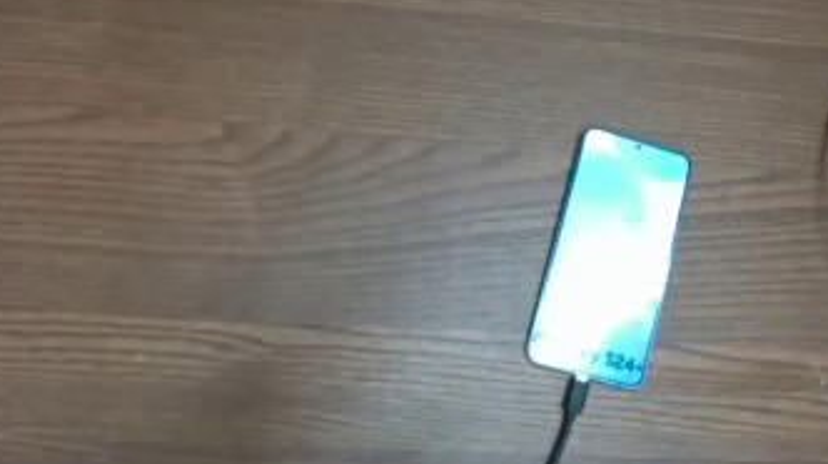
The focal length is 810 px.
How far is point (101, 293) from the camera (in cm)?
47.2
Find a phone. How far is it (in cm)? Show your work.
Position in the image: (592, 333)
Edges: (582, 375), (640, 143)
Size in the image = √((640 - 582)² + (375 - 143)²) = 239 px
Actual size ≈ 15.6 cm
Distance = focal length · actual size / size in the image = 810 · 15.6 / 239 = 52.9 cm
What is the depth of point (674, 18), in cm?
56.0
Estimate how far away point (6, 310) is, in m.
0.46
